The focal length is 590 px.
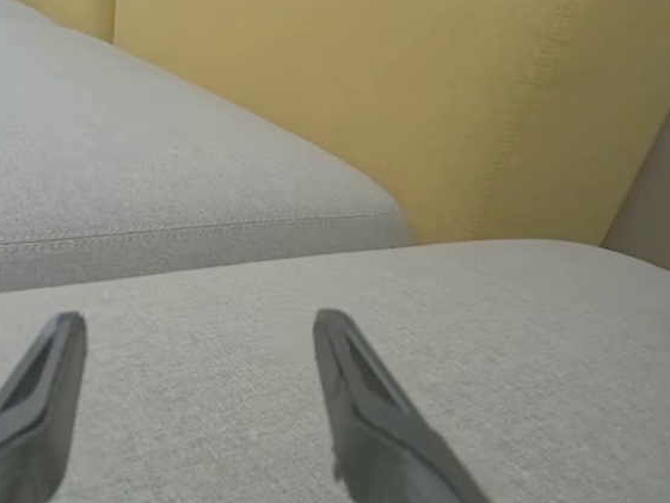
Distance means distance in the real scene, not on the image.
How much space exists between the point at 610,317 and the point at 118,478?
1.083ft

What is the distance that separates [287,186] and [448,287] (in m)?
0.250

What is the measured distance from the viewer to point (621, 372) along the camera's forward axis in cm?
32.2

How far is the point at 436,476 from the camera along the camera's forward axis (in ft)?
0.244

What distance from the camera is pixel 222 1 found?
1.030m

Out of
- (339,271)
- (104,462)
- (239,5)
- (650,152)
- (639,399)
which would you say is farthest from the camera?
(239,5)

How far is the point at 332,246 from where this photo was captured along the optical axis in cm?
58.9

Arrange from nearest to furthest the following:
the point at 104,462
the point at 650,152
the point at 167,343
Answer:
the point at 104,462, the point at 167,343, the point at 650,152

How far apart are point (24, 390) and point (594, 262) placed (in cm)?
52.4

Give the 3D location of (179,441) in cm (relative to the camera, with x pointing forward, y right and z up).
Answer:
(18.5, -5.1, -6.3)

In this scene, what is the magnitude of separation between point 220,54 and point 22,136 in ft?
1.969

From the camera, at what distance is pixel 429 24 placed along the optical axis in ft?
2.366

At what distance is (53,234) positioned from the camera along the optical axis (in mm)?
406

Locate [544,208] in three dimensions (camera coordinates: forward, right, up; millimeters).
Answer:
(746, 233, 48)

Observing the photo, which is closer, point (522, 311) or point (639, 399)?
point (639, 399)

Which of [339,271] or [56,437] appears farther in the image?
[339,271]

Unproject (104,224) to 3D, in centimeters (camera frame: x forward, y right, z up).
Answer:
(43.7, -18.0, 2.3)

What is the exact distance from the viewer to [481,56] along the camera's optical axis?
0.680 metres

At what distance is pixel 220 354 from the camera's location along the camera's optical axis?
0.242 metres

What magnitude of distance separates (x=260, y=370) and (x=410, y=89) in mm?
570

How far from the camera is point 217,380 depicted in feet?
0.733

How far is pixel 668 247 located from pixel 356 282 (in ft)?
2.162
